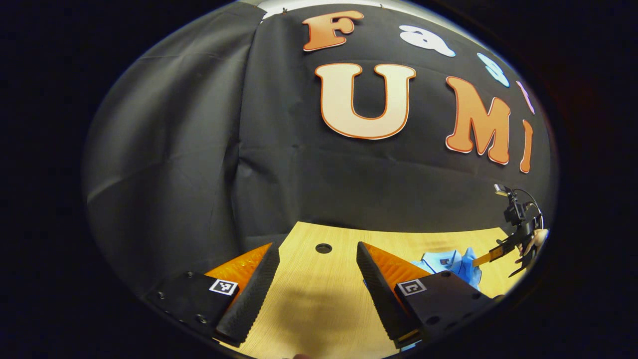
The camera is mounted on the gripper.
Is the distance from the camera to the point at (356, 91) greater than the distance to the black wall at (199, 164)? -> yes
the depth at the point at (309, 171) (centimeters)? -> 56.5 cm
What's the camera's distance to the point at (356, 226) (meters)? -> 0.595 m
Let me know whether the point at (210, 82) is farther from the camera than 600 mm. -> no
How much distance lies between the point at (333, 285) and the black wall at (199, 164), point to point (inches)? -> 20.9 in
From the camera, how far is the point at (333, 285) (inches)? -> 13.4 in
